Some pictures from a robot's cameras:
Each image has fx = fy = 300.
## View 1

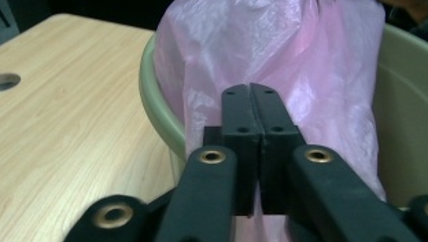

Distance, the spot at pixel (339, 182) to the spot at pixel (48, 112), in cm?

Roughly 44.2 centimeters.

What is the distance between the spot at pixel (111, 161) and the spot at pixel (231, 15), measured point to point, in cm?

Roughly 27.1 centimeters.

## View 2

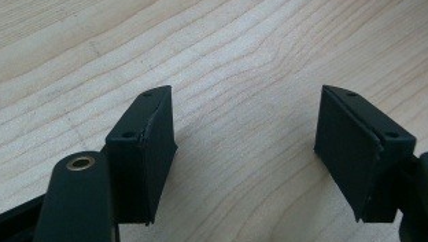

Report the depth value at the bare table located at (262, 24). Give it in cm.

Roughly 13.5 centimeters.

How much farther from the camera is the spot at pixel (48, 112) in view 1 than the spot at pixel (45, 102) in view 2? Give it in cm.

30.2 centimeters.

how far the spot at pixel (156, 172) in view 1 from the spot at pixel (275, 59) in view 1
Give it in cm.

Roughly 25.7 centimeters.

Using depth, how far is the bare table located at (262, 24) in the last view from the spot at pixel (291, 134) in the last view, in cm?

Roughly 5.5 centimeters.

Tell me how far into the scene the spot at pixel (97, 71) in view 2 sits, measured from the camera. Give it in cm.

Roughly 12.6 centimeters.

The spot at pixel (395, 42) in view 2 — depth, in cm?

Roughly 12.9 centimeters.

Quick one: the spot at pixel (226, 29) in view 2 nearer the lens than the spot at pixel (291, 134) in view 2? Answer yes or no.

No.

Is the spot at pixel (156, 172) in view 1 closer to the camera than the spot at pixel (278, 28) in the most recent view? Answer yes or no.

No.

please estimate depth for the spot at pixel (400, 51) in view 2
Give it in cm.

Roughly 12.7 centimeters.

